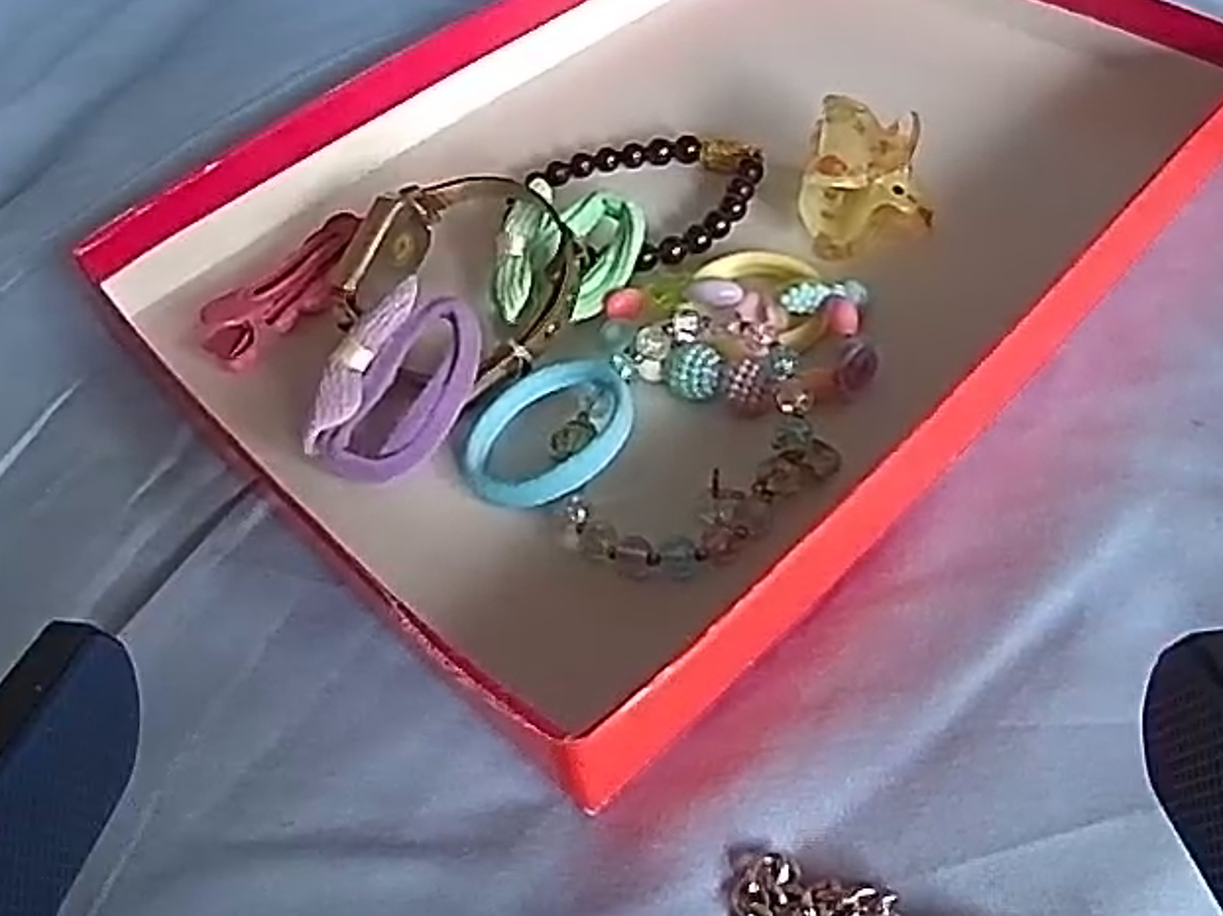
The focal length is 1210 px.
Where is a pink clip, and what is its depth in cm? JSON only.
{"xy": [295, 287], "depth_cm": 31.1}
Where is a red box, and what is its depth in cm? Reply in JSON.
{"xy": [1072, 101], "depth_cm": 34.7}
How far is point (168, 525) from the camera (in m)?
0.268
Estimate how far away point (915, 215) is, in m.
0.313
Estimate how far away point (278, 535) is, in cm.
26.2
